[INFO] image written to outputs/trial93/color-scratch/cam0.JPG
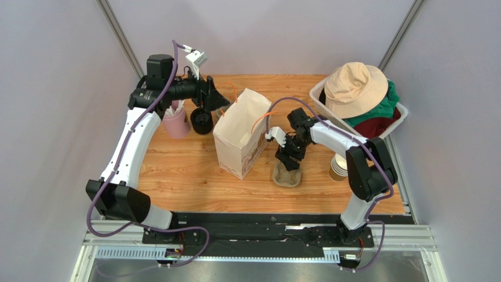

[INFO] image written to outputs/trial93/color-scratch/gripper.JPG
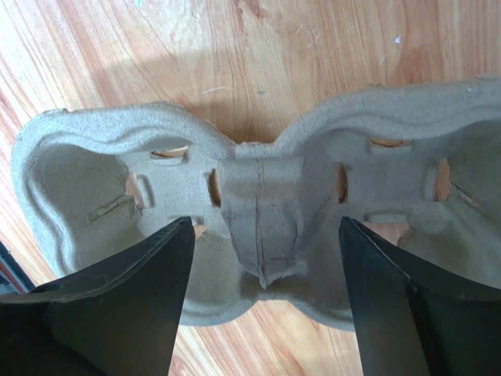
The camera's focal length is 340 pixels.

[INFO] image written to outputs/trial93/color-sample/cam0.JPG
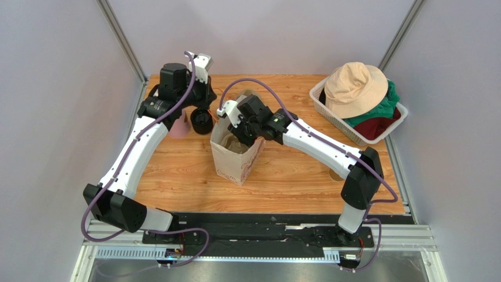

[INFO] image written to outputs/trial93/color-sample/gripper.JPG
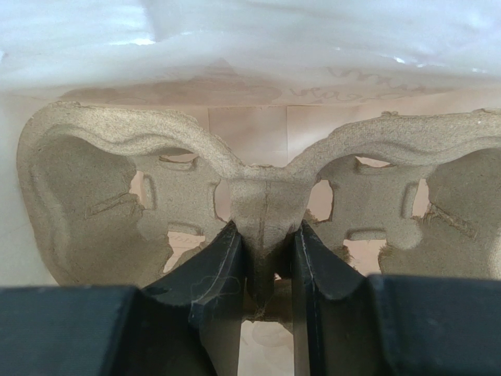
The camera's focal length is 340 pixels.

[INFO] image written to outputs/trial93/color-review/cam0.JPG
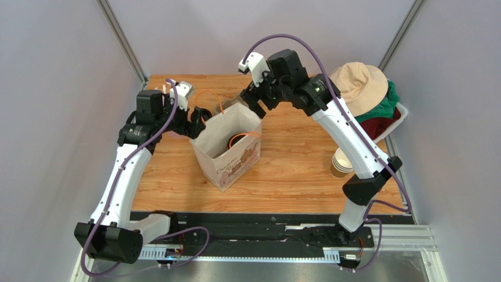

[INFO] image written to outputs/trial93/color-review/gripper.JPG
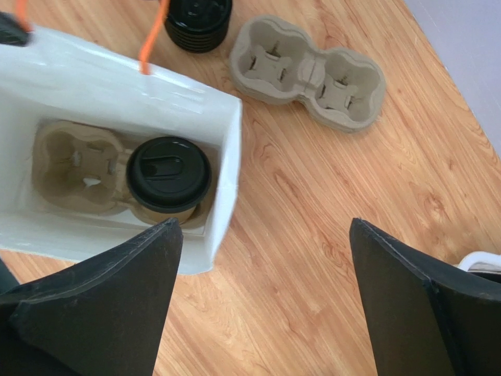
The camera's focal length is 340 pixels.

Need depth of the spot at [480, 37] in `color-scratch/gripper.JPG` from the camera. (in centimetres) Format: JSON {"value_cm": 12.3}
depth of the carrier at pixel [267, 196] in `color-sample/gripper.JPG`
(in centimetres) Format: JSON {"value_cm": 11.0}
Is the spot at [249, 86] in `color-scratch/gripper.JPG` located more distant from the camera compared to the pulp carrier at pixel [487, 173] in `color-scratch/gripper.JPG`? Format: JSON {"value": true}
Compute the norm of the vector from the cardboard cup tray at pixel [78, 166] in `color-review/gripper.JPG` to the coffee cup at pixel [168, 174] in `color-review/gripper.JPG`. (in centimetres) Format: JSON {"value_cm": 12.9}
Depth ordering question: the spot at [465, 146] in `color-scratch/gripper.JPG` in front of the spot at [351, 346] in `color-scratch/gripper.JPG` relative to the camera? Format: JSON {"value": true}
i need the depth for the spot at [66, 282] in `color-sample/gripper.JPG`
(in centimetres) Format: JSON {"value_cm": 14.9}
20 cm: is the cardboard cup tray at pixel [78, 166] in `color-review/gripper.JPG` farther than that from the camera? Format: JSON {"value": true}
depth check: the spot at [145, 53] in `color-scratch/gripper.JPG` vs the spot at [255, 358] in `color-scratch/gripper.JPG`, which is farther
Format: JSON {"value": "spot at [255, 358] in `color-scratch/gripper.JPG`"}
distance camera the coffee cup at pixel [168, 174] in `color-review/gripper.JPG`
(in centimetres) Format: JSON {"value_cm": 34.3}
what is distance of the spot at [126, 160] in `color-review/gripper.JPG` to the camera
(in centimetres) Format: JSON {"value_cm": 38.2}
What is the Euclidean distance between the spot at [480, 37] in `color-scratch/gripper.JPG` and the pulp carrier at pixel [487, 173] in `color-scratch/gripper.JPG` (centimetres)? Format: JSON {"value_cm": 5.2}
